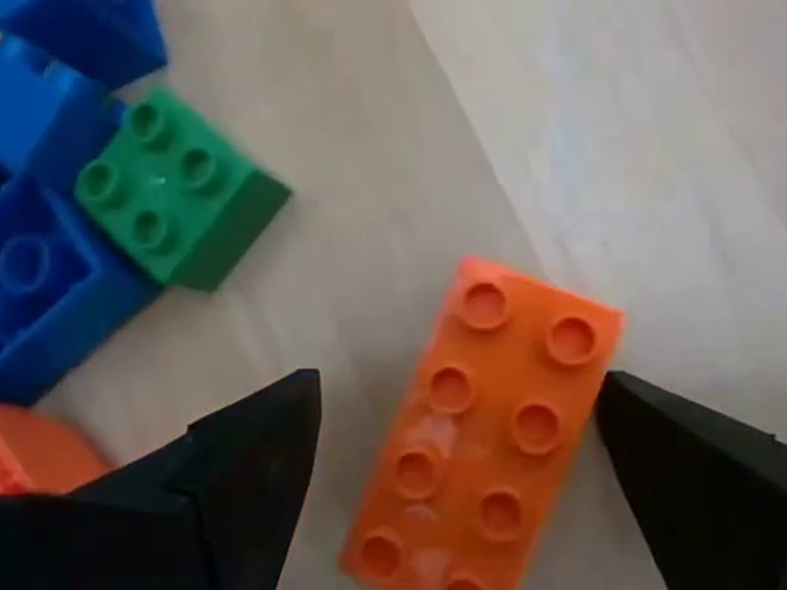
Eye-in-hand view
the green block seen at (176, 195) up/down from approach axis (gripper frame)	up 0.038m
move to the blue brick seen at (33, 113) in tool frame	left 0.085m / up 0.053m / forward 0.012m
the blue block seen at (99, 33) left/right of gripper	left
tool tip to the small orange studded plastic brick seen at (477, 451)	0.023m
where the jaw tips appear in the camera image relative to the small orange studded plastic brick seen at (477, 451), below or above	above
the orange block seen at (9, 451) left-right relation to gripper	left
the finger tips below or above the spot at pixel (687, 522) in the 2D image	above
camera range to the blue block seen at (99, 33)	0.115m
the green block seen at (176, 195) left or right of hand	left
